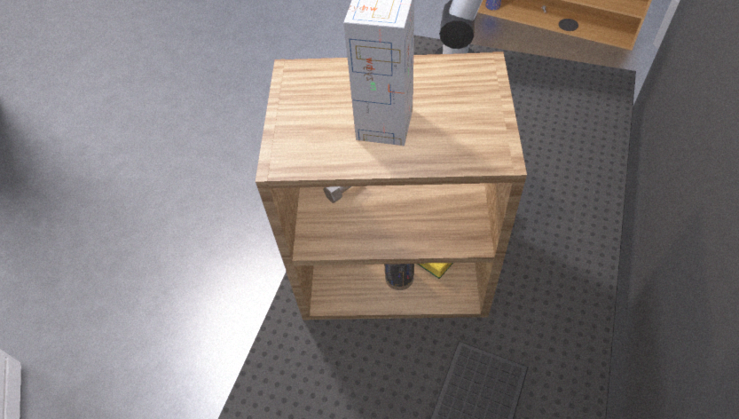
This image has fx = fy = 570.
### Range to the box at (381, 66)? In cm, please.
~67.5 centimeters

### Find the depth of the surface at (441, 264). In cm, please.
~110.5 centimeters

### So how far away from us is the surface at (466, 188) in this picture? In cm, please.
~99.2 centimeters

### Order the surface at (196, 67) and the surface at (299, 306) by distance to the camera: which is closest?
the surface at (299, 306)

### Could you tell me how far apart the surface at (491, 268) and the box at (381, 66) really are? In cm, please.
~42.3 centimeters

### Along the viewing direction, how far away is the surface at (48, 322)? In cm, please.
~188.3 centimeters

### What's the depth to the surface at (491, 268)? In cm, please.
~94.6 centimeters

### what depth is the surface at (279, 264) at
In cm, please.
~196.7 centimeters

